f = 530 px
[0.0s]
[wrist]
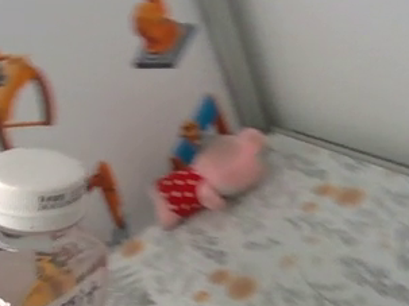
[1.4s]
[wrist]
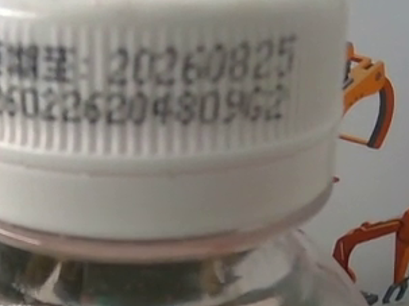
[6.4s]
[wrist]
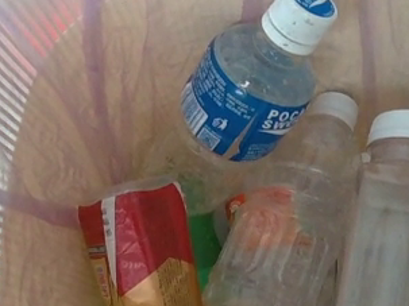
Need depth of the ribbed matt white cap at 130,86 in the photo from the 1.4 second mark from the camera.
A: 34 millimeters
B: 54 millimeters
B
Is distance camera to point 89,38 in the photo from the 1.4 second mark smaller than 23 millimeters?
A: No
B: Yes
A
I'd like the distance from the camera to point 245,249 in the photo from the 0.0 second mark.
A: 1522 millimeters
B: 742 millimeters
B
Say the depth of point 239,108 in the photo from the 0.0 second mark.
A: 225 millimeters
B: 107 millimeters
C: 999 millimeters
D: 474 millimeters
C
